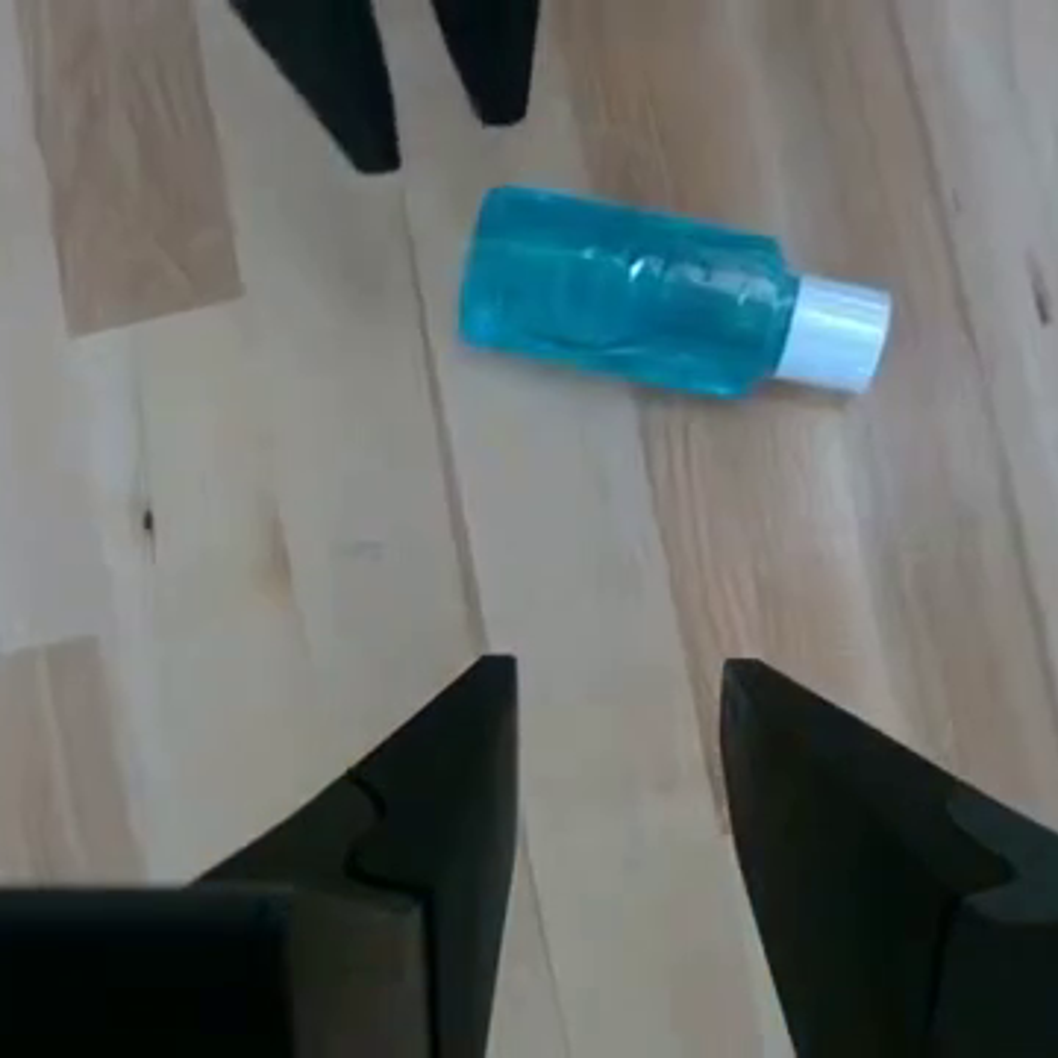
Size comparison in the real world: which is bigger, the white cap located at (839, 318) or the bottle?
bottle

In the wrist camera image, does the white cap located at (839, 318) need to be moved right or left to be at the bottle?
left

